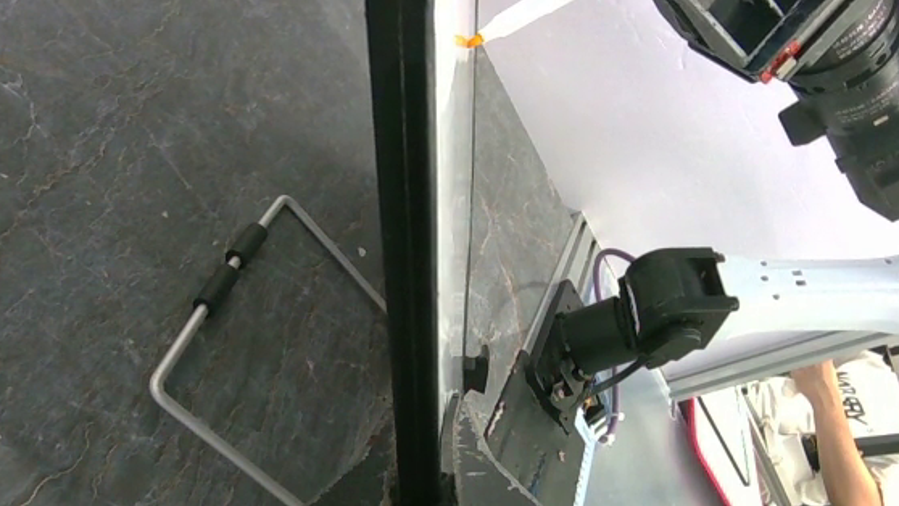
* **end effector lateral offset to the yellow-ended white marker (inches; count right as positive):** 1.3
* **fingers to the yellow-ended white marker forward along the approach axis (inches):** 6.6
